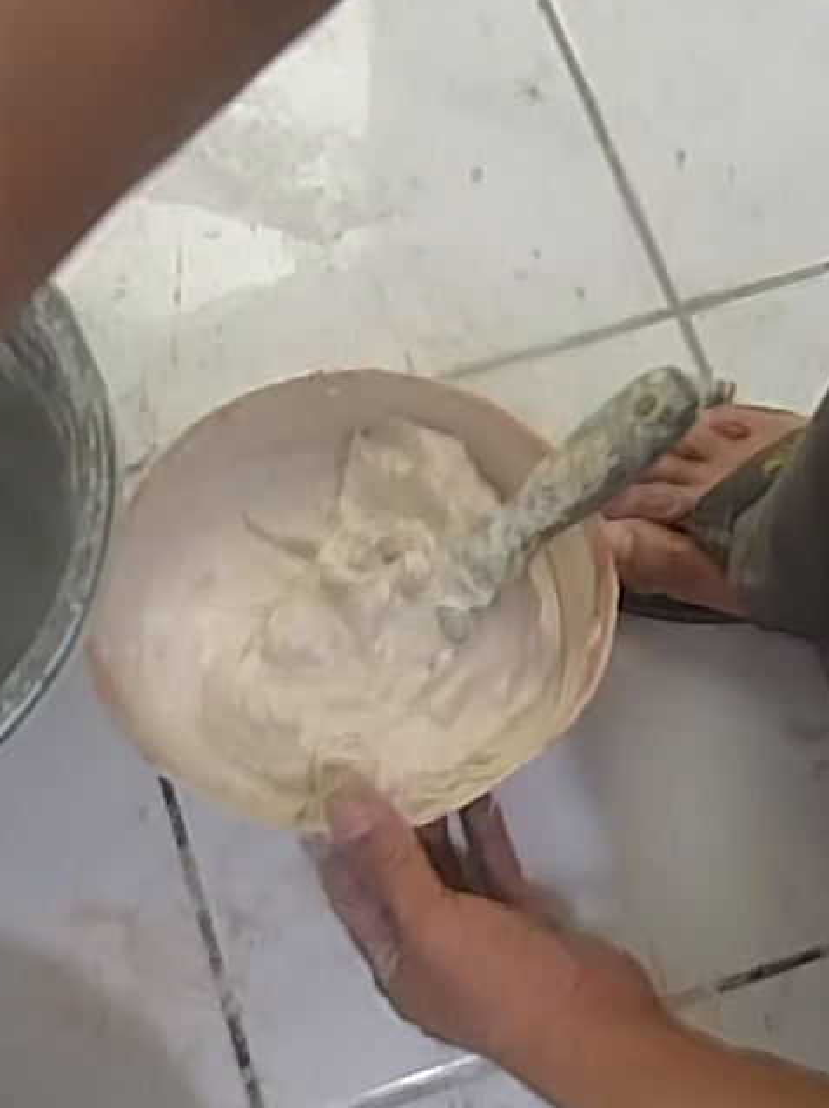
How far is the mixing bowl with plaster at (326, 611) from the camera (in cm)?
52.7
